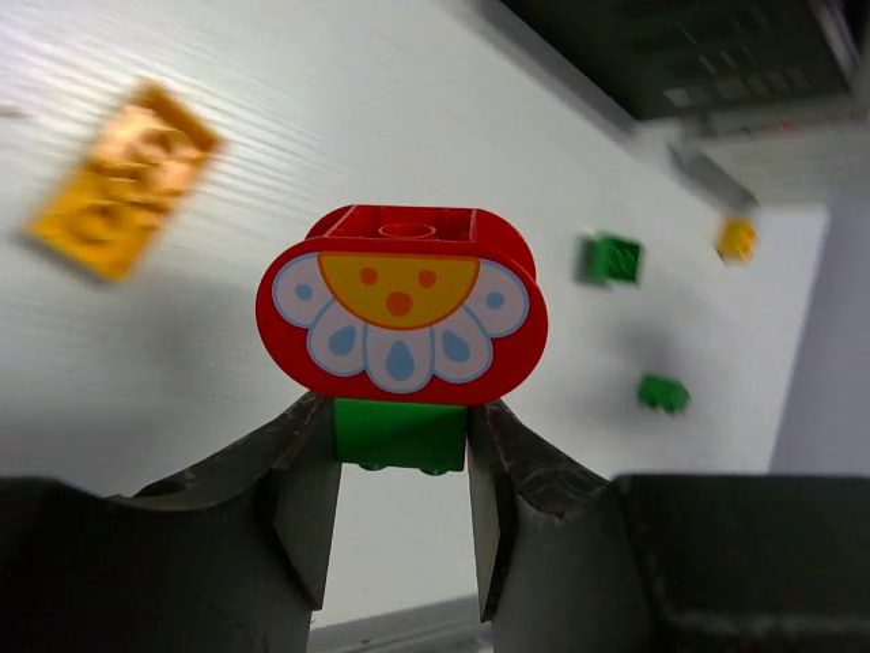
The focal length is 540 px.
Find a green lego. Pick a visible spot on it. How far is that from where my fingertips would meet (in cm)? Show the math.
Where the fingertips would meet: pixel (405, 391), depth ≈ 14.9 cm
Green lego: pixel (662, 393), depth ≈ 44.3 cm
Ahead = object depth − fingertip depth = 44.3 − 14.9 = 29.4 cm
Right of the fingertips ≈ 20.4 cm
Down from the fingertips ≈ 3.5 cm
Total distance = √(ahead² + right² + down²) = √(29.4² + 20.4² + 3.5²) = 36.0 cm
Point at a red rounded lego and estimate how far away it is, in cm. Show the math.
Location: (400, 302)
Edges: (257, 300), (545, 309)
Size in the image = √((545 − 257)² + (309 − 300)²) = 288 px
Physical size ≈ 6.0 cm
Distance from the camera = focal length × physical size ÷ size in the image = 540 × 6.0 ÷ 288 = 11.2 cm
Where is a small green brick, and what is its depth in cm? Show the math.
Location: (615, 257)
Edges: (613, 281), (616, 237)
Size in the image = √((616 − 613)² + (281 − 237)²) = 44 px
Physical size ≈ 3.0 cm
Distance from the camera = focal length × physical size ÷ size in the image = 540 × 3.0 ÷ 44 = 36.8 cm
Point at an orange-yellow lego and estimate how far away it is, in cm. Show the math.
Location: (150, 155)
Edges: (72, 257), (185, 111)
Size in the image = √((185 − 72)² + (257 − 111)²) = 185 px
Physical size ≈ 6.2 cm
Distance from the camera = focal length × physical size ÷ size in the image = 540 × 6.2 ÷ 185 = 18.1 cm
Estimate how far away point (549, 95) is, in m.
0.331
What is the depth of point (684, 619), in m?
0.029
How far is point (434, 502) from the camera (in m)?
0.324
